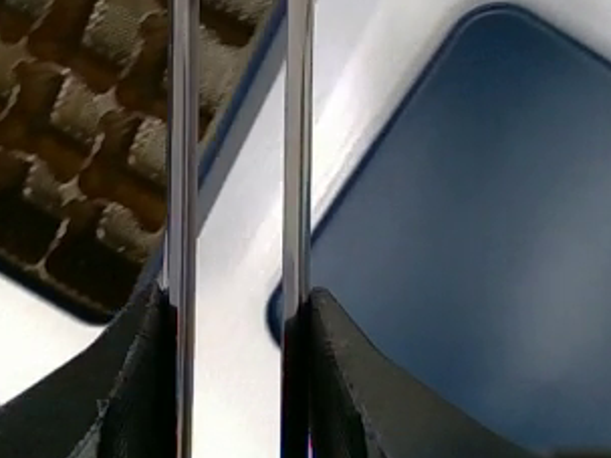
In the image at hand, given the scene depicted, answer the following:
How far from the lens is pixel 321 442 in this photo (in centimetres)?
9.9

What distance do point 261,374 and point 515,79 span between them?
182 millimetres

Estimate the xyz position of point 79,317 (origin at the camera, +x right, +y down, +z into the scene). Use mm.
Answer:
(-98, 38, 337)

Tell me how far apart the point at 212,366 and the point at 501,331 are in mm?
140

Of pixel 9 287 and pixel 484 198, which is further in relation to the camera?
pixel 9 287

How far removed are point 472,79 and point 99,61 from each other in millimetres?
163

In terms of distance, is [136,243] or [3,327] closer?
[136,243]

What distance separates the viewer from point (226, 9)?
13.24 inches

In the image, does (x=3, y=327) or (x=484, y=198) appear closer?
(x=484, y=198)

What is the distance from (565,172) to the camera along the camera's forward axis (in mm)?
339

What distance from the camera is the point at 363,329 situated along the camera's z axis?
37.4cm

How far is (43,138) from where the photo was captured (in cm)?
35.0

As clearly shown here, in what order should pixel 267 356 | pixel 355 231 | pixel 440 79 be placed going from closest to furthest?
pixel 440 79 → pixel 355 231 → pixel 267 356

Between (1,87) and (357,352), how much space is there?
309 mm

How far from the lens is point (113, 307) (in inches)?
13.38

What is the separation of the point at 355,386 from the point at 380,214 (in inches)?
10.48

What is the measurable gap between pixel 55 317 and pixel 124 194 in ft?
0.325

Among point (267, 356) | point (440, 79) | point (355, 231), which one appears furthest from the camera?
point (267, 356)

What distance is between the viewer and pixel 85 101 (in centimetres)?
35.8

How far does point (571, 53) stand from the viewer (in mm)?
324

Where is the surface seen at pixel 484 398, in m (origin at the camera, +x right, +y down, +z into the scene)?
(0.082, 0.078, 0.373)

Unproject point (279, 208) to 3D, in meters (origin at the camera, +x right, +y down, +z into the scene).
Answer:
(-0.013, -0.009, 0.366)

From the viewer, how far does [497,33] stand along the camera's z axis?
1.072 ft
